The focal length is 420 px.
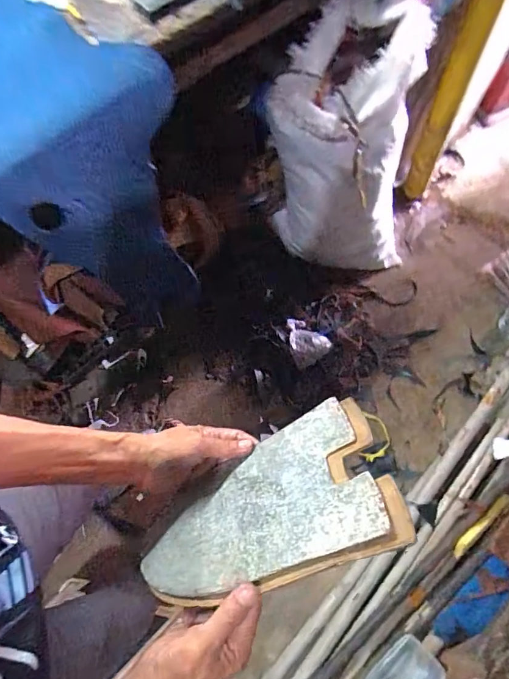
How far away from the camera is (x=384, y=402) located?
4.440 ft

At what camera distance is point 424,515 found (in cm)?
112.8

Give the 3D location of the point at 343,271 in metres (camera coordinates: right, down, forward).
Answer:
(0.311, -0.228, 1.498)

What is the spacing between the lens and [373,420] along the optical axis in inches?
52.43

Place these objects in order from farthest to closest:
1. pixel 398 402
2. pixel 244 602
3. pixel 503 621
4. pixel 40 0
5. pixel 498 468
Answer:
pixel 398 402, pixel 498 468, pixel 503 621, pixel 40 0, pixel 244 602

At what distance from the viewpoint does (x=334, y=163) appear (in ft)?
3.709

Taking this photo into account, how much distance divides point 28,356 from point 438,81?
4.348ft

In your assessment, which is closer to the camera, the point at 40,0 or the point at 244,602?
the point at 244,602

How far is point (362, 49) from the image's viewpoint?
3.508ft

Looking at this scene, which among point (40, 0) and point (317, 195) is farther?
point (317, 195)

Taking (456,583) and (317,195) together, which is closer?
(456,583)

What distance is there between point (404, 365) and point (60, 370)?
43.46 inches

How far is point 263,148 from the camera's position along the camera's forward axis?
139.0 cm

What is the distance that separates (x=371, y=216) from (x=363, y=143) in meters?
0.266

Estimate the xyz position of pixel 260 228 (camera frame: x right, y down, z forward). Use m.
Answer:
(0.020, -0.361, 1.458)

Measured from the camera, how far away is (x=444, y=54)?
1.174m

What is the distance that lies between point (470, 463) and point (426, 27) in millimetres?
1051

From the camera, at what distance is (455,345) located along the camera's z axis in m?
1.385

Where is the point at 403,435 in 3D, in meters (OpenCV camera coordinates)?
(0.470, 0.306, 1.308)

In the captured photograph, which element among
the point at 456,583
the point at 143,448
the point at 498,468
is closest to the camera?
the point at 143,448

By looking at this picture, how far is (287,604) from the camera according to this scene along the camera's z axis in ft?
3.787

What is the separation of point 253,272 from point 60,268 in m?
0.701

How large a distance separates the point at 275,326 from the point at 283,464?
1.019m
